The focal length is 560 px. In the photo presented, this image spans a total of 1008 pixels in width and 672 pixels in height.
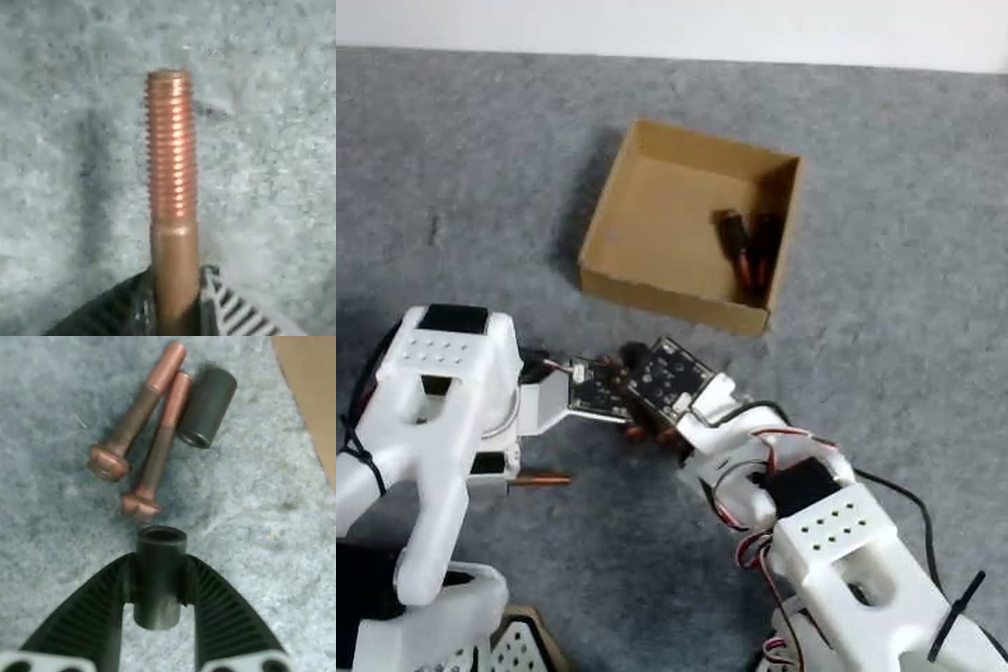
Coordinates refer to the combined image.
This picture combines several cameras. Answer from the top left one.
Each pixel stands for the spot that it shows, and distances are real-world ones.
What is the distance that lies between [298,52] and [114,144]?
0.047m

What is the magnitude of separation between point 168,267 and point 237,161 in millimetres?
36

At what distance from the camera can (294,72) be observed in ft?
0.423

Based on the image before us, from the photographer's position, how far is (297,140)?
0.138 m

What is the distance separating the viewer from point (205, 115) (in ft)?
0.429

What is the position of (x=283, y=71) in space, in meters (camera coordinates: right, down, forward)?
(0.027, -0.022, 0.128)

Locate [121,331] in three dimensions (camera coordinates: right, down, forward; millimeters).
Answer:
(-8, 30, 103)

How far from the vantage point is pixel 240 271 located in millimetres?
153

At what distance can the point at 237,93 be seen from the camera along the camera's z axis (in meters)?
0.129

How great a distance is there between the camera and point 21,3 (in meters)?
0.113

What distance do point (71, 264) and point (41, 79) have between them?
0.049 metres

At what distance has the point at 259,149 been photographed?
0.137 m

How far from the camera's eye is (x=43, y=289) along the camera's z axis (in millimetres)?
145

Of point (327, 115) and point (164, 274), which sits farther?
point (327, 115)

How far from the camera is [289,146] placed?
0.453ft

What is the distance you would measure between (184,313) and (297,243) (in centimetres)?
4.8

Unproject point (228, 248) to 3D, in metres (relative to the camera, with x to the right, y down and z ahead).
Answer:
(0.016, 0.022, 0.149)

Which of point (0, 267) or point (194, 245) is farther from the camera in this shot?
point (0, 267)
